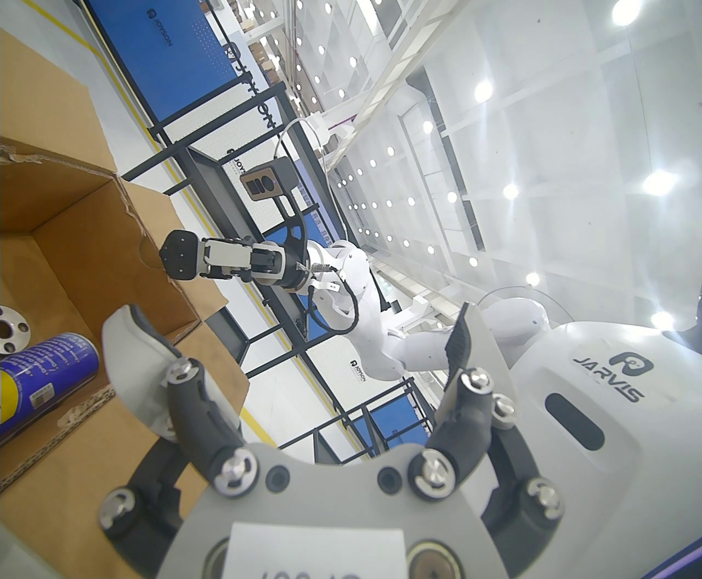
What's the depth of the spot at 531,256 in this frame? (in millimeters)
4474 mm
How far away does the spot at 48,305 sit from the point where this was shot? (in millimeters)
324 mm
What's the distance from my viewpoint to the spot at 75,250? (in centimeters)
34.8 cm
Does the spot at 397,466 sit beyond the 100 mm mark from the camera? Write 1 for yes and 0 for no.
0
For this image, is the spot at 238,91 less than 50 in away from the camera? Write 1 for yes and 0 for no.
0
